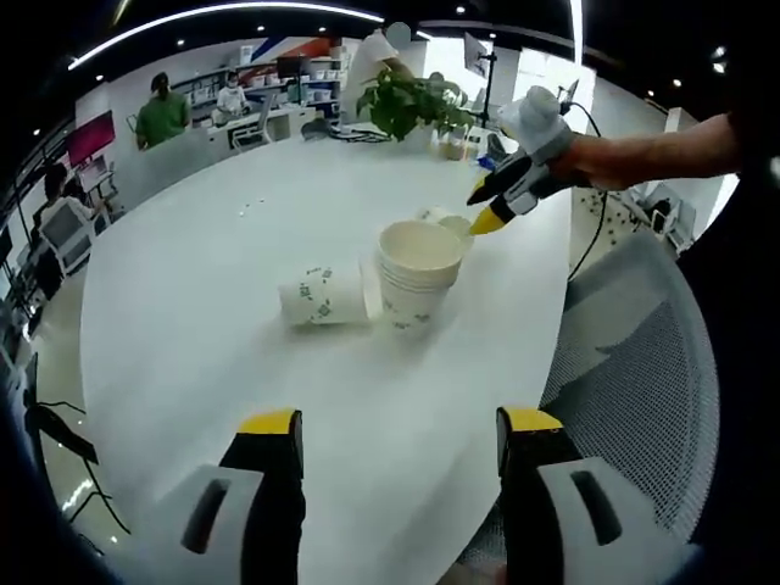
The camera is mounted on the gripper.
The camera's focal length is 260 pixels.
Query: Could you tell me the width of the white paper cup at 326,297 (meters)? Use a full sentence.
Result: To fit around the white paper cup at 326,297, the fingers should spread 0.056 m.
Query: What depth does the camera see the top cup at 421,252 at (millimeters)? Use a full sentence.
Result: Looking through the camera, the top cup at 421,252 is about 242 mm away.
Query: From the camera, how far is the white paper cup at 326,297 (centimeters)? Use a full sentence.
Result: The z-distance from the camera to the white paper cup at 326,297 is 24.0 cm.
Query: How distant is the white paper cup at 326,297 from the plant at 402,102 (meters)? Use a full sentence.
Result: The vector from the plant at 402,102 to the white paper cup at 326,297 has a length of 0.699 m.
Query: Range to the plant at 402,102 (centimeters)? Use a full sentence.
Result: Looking through the camera, the plant at 402,102 is about 62.4 cm away.
